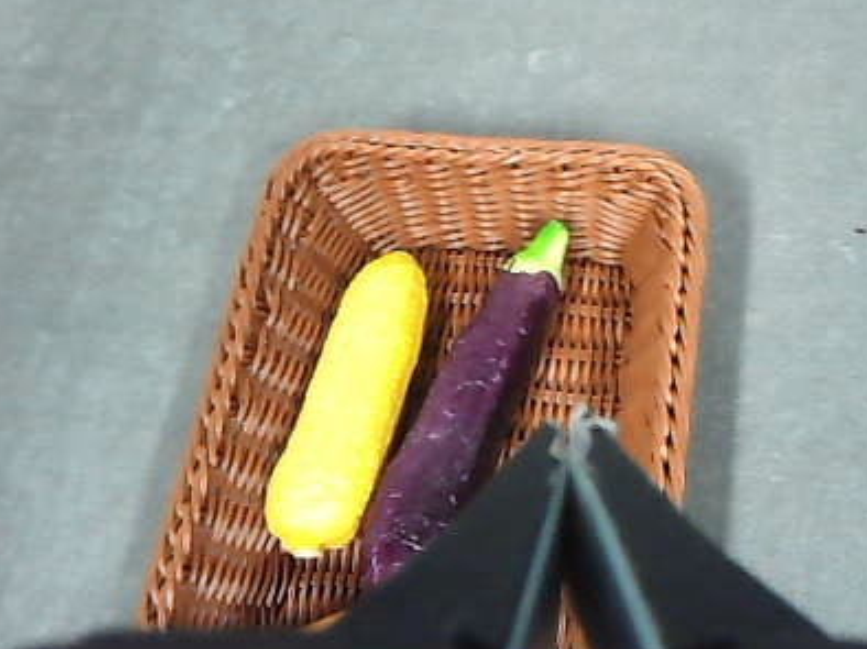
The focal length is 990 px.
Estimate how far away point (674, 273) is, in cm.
40.9
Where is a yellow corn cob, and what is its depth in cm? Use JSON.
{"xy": [331, 463], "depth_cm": 39.7}
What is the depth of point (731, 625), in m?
0.08
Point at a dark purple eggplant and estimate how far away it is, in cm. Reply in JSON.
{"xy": [478, 388], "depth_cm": 41.1}
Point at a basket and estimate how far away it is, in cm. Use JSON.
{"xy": [355, 194], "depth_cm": 46.5}
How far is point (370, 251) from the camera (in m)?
0.49
